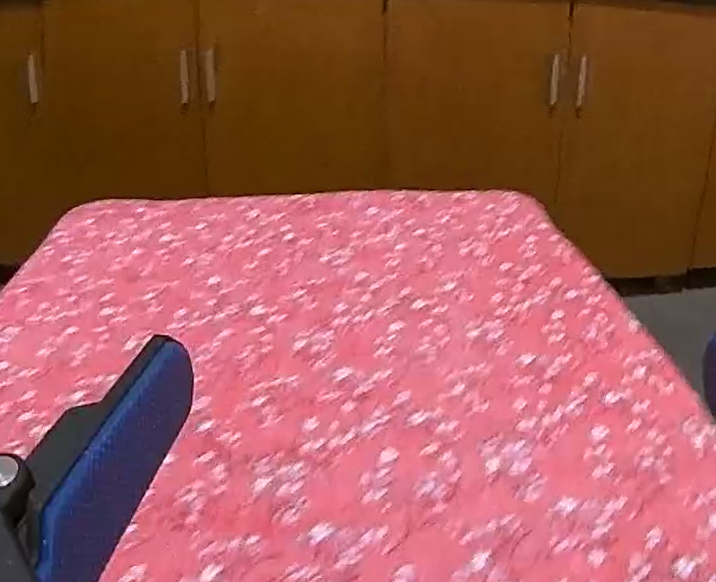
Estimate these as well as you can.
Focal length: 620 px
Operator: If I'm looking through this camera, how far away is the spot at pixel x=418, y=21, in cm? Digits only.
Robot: 112.1
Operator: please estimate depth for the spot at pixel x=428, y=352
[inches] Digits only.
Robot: 17.9
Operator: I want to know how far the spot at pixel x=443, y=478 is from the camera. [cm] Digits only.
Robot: 34.4
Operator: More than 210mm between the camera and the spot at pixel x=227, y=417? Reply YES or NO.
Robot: YES
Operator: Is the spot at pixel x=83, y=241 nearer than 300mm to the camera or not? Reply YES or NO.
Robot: NO
